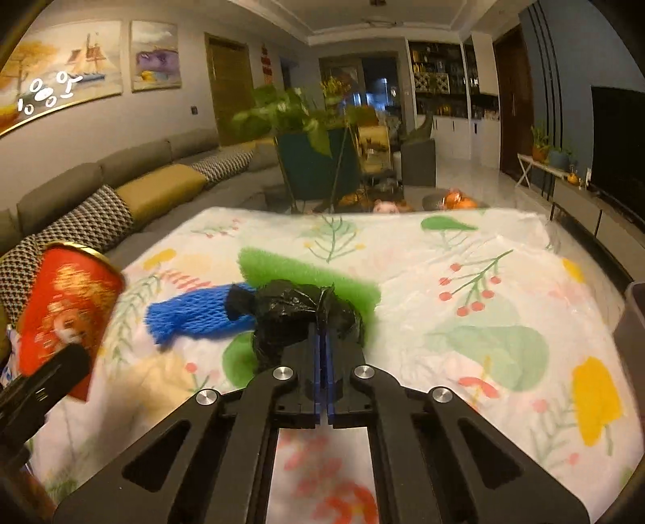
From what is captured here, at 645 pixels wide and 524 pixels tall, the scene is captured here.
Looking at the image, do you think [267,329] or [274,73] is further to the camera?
[274,73]

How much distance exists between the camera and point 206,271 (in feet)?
0.983

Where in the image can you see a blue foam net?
(194, 315)

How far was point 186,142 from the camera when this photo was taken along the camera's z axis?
1670 millimetres

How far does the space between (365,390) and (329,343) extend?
3.0 cm

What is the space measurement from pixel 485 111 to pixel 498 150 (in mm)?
725

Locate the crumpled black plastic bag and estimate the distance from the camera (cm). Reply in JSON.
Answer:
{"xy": [290, 319], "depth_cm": 12.0}

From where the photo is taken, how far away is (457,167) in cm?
318.9

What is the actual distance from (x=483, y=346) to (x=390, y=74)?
4.988 m

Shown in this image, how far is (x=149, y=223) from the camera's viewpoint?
1.177 meters

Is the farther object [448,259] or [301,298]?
[448,259]

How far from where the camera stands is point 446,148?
379.7 cm

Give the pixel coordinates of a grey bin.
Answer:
(635,323)

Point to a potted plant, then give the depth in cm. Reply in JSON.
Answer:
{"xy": [315, 133], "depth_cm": 37.0}

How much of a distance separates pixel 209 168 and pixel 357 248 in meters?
1.732

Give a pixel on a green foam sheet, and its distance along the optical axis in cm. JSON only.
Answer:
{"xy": [282, 268], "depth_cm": 16.8}

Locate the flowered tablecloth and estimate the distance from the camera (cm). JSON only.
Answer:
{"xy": [484, 323], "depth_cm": 15.6}

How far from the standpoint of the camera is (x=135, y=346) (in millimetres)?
186

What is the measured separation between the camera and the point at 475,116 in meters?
3.168

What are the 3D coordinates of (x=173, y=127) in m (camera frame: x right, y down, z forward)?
(-1.340, -1.235, 1.703)

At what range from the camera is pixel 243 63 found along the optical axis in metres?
2.423

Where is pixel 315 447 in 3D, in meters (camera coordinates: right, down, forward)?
(-0.004, 0.109, 0.120)

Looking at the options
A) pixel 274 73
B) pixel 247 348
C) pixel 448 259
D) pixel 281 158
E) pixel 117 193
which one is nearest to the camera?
pixel 247 348
